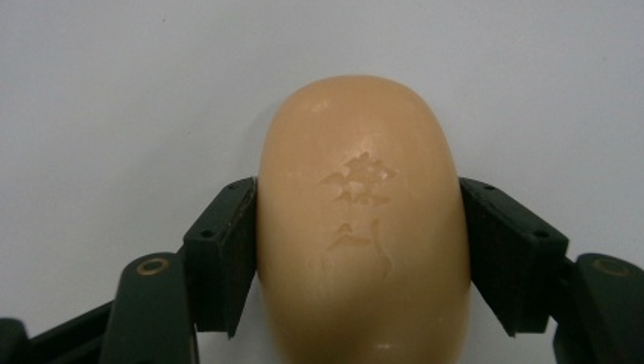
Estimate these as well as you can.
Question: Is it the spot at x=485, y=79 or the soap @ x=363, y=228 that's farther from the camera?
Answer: the spot at x=485, y=79

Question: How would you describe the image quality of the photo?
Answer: The picture is slightly soft and grainy, with fairly dim, even lighting.

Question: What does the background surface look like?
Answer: Plain, pale grey-white

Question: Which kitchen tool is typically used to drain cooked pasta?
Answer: A colander

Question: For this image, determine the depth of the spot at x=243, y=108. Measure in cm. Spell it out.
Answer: twelve centimetres

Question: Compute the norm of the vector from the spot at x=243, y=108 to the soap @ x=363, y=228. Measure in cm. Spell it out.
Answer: eight centimetres

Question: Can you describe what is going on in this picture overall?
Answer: Two dark gripper jaws are on either side of a smooth, rounded, peach-tan object that looks like a bar of soap. Its top has a shallow, worn-looking marking. Behind it is a plain, pale grey-white surface.

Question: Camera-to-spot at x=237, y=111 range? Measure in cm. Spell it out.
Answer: twelve centimetres

